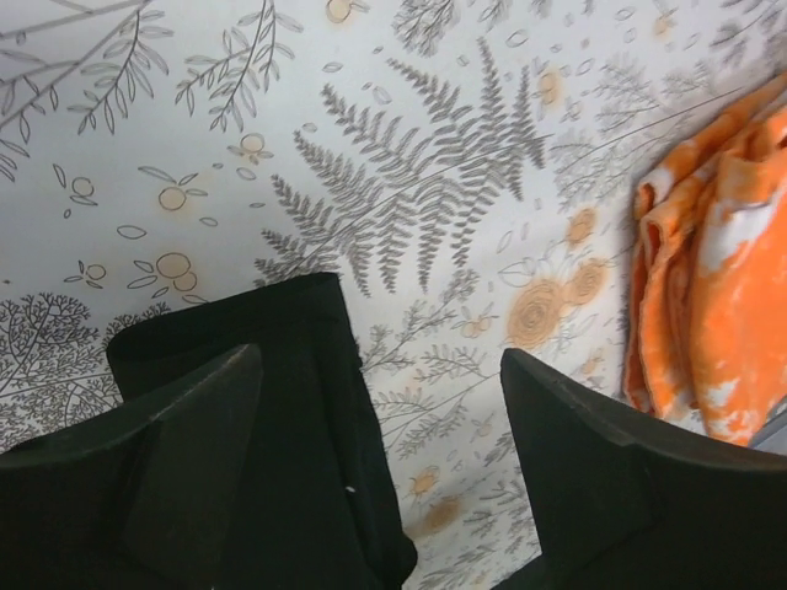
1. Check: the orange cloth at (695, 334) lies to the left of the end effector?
No
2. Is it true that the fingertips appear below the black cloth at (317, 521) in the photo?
No.
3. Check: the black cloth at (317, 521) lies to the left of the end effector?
Yes
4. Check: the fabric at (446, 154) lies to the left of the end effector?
No
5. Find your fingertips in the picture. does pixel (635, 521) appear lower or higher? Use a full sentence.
Pixel (635, 521) is lower in the picture.
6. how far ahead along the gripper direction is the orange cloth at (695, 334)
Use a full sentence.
Projected onto the approach axis, the distance from the fingertips to the orange cloth at (695, 334) comes to 9.2 centimeters.
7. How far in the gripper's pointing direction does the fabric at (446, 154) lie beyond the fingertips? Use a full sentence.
Depth-wise, along the approach, the fabric at (446, 154) lies in front of the fingers by 10.2 centimeters.
